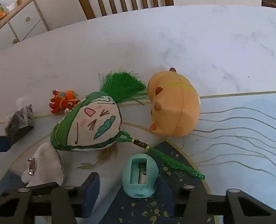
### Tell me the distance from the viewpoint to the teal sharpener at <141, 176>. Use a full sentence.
The camera sees the teal sharpener at <141, 176> at a depth of 16.3 centimeters.

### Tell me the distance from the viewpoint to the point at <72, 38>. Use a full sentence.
The camera sees the point at <72, 38> at a depth of 40.5 centimeters.

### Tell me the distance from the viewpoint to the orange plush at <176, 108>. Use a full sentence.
The camera sees the orange plush at <176, 108> at a depth of 16.6 centimeters.

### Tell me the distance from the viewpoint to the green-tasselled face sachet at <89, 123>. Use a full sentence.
The camera sees the green-tasselled face sachet at <89, 123> at a depth of 18.3 centimeters.

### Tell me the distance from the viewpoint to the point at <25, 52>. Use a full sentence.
The camera sees the point at <25, 52> at a depth of 43.1 centimeters.

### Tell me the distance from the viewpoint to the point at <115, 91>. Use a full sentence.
The camera sees the point at <115, 91> at a depth of 25.9 centimeters.

